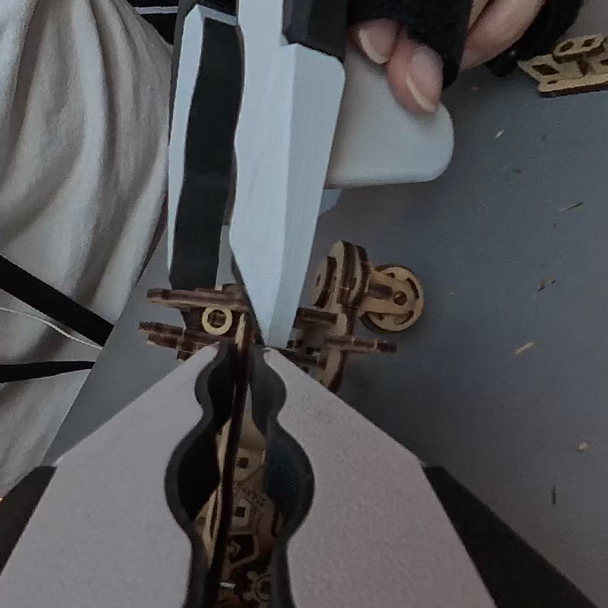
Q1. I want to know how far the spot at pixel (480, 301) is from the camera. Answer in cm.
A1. I'd say 19.9 cm.

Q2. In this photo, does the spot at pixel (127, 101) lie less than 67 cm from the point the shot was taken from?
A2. Yes

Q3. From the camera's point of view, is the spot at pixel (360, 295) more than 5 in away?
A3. Yes

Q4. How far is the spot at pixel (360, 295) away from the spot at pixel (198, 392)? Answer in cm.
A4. Looks like 6.2 cm.

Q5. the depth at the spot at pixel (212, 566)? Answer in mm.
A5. The depth is 128 mm.

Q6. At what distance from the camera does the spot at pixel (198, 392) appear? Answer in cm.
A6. Around 11.1 cm.

